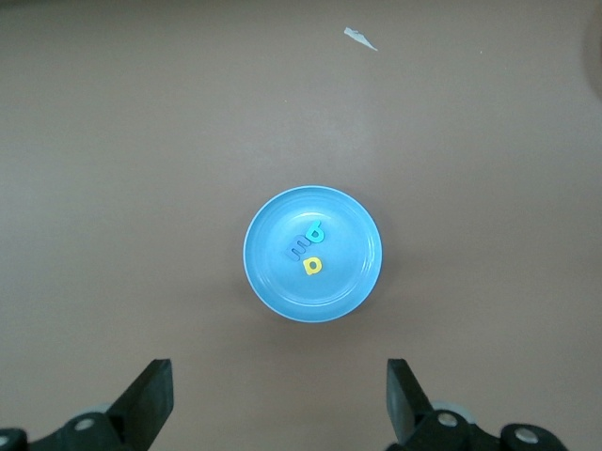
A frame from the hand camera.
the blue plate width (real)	196 millimeters
